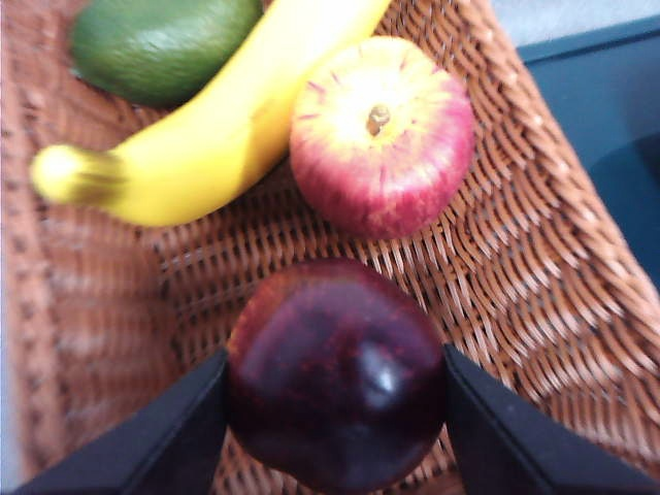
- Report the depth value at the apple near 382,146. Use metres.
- 0.155 metres
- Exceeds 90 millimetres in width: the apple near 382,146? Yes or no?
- No
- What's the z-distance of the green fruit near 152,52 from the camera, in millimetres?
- 190 millimetres
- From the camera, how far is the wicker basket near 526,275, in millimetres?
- 180 millimetres
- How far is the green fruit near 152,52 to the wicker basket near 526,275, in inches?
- 6.8 inches
